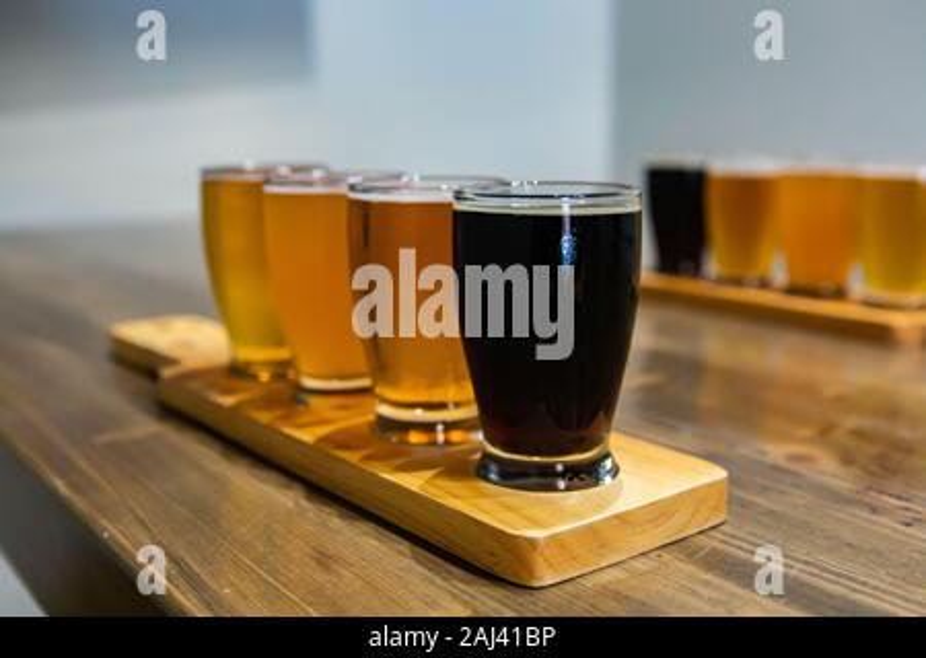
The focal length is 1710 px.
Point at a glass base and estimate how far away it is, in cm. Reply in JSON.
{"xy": [548, 473], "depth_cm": 60.2}
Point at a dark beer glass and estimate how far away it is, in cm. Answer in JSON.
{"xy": [511, 362], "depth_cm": 59.4}
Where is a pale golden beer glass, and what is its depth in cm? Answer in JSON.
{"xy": [402, 356], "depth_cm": 65.1}
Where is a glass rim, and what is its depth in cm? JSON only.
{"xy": [550, 196], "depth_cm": 57.8}
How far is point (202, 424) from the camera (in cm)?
74.8
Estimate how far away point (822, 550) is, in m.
0.581
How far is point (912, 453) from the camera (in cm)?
69.0
